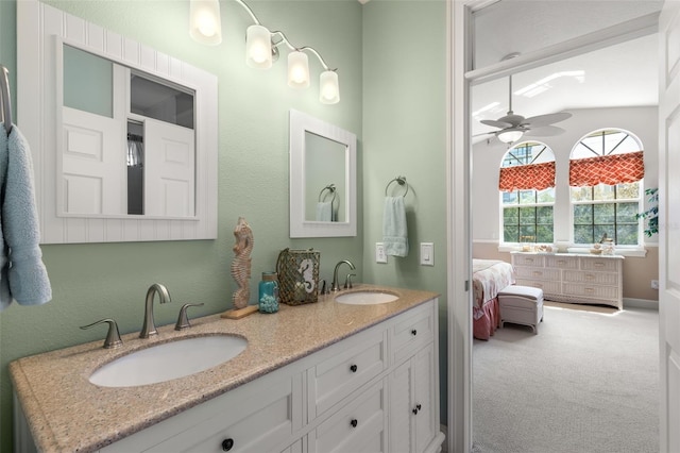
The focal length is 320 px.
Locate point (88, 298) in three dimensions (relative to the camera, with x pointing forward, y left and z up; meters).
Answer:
(1.02, 0.81, -0.23)

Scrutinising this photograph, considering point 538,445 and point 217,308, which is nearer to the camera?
point 217,308

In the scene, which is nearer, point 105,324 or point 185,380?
point 185,380

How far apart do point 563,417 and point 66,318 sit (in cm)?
280

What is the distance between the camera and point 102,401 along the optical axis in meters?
0.65

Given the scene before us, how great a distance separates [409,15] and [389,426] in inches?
90.2

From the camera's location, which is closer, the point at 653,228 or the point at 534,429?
the point at 534,429

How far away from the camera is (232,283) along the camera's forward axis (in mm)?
1424

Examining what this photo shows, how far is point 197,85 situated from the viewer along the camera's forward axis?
128 cm

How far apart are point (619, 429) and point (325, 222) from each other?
7.45ft

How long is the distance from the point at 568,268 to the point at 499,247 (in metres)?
1.25

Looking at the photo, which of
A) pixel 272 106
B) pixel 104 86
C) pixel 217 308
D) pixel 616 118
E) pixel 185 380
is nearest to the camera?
pixel 185 380

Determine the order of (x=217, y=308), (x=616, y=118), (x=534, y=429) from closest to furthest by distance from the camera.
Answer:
(x=217, y=308) → (x=534, y=429) → (x=616, y=118)

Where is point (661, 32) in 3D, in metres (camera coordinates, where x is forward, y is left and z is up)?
(1.22, -1.24, 0.75)

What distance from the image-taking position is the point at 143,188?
1.14m

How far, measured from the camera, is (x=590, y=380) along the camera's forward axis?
8.66ft

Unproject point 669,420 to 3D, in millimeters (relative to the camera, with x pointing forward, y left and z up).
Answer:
(1130, -1180, -693)

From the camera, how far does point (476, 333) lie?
3584 millimetres

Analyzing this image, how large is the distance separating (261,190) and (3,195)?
99cm

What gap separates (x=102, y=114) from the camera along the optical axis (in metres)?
1.04

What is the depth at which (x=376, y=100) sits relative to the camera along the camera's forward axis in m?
2.17

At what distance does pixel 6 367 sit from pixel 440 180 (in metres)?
1.93

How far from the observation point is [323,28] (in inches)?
76.3
